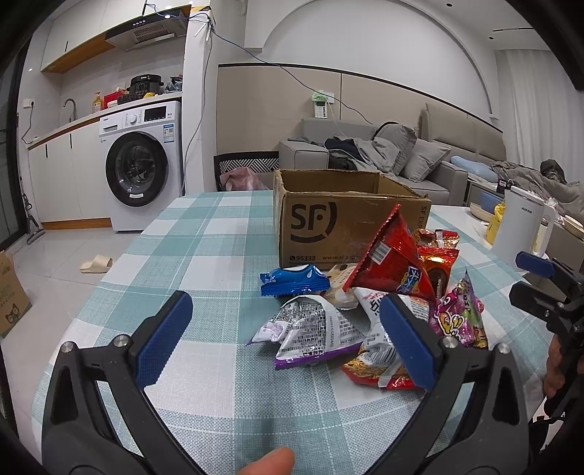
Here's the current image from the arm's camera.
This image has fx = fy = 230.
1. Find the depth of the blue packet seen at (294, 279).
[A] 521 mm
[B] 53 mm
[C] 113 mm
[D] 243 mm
[D]
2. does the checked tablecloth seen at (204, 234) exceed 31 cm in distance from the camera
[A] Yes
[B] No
[A]
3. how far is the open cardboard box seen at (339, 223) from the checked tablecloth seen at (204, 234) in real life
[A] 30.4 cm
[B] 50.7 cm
[A]
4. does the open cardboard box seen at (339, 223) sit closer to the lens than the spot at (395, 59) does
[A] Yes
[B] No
[A]
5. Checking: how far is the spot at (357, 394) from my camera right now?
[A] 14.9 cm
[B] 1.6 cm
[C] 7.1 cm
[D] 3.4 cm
[A]
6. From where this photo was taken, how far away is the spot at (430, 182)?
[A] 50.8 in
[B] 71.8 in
[B]
